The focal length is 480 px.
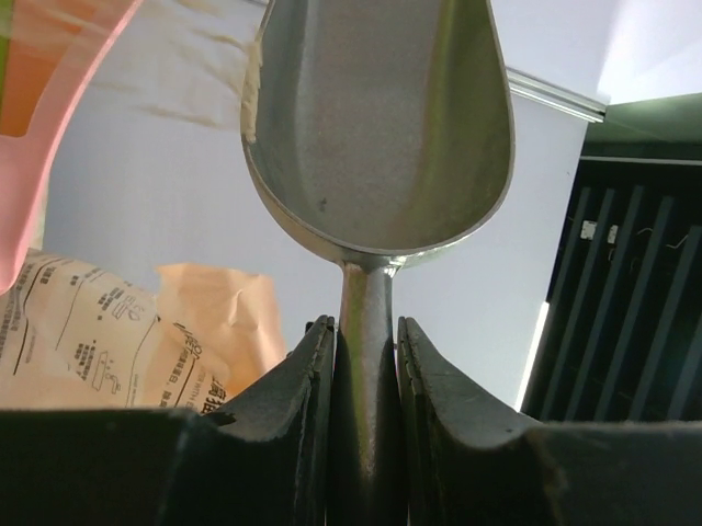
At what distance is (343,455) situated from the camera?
105mm

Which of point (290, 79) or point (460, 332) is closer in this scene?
point (290, 79)

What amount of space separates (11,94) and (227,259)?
607 millimetres

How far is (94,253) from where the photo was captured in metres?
0.74

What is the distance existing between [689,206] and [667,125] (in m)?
0.48

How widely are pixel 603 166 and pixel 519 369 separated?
2383 millimetres

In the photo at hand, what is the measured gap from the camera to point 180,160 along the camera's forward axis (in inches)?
29.49

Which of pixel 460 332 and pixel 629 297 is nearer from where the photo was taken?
pixel 460 332

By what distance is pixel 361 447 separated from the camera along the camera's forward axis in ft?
0.35

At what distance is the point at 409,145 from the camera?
166mm

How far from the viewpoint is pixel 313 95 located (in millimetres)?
164

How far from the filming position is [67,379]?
277 millimetres

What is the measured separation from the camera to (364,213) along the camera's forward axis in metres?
0.15

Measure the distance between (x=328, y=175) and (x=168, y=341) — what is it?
199 millimetres

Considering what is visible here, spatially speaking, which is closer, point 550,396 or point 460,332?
point 460,332

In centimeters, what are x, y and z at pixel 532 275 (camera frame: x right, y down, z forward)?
(37.2, 2.6, 95.6)

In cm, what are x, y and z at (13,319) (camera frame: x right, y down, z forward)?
(-18.9, 3.2, 27.0)
